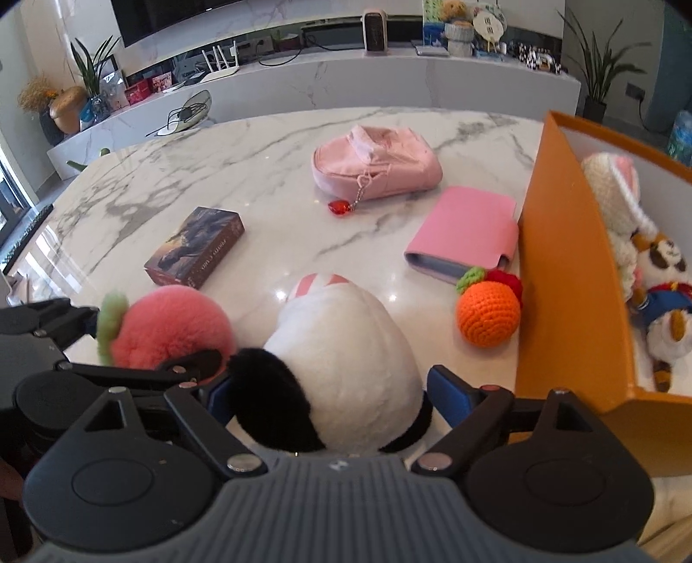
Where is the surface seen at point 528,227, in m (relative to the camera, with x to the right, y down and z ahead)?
(0.149, -0.051, 0.223)

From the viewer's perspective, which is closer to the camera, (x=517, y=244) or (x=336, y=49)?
(x=517, y=244)

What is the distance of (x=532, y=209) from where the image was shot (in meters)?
0.214

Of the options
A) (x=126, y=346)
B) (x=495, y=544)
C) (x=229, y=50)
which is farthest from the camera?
(x=229, y=50)

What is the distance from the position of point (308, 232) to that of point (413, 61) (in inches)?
50.92

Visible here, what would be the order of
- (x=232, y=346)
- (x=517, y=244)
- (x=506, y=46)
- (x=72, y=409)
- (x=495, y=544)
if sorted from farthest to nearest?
(x=506, y=46), (x=517, y=244), (x=232, y=346), (x=72, y=409), (x=495, y=544)

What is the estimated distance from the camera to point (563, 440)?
0.184 ft

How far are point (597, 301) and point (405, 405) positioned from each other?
0.085 meters

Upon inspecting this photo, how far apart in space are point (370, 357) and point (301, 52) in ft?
5.650

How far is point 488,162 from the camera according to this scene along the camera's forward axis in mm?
334

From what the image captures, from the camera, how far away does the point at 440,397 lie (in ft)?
0.364

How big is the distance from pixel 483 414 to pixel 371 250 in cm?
19.9

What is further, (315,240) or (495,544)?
(315,240)

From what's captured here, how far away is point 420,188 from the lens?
294 mm

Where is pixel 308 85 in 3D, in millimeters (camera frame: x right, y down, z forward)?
(-148, -937, 1263)

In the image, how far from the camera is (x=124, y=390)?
0.078 metres

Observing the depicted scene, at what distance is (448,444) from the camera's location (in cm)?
6.4

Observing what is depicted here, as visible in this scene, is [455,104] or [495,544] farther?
[455,104]

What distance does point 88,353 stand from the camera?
0.232m

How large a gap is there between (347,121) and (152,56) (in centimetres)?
182.7

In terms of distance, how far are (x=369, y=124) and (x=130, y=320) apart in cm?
39.8

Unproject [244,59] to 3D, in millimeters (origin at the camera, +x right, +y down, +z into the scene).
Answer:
(-502, -1214, 1326)

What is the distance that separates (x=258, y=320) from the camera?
0.768 ft
